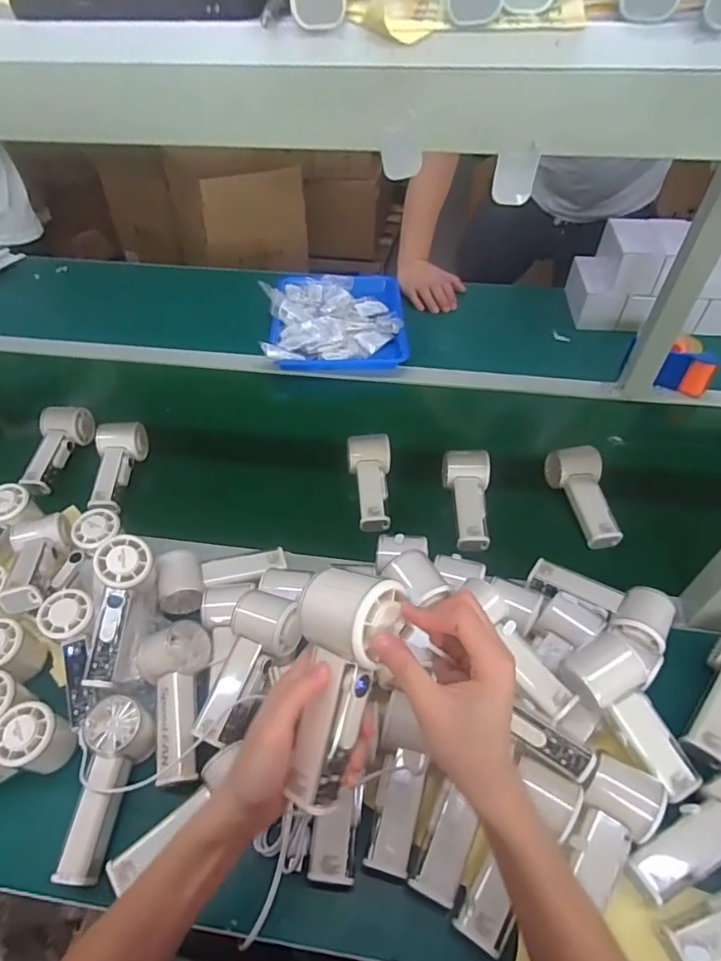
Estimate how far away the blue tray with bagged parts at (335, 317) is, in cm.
103.5
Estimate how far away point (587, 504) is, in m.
0.682
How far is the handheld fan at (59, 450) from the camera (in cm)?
78.6
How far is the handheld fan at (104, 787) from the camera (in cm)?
47.7
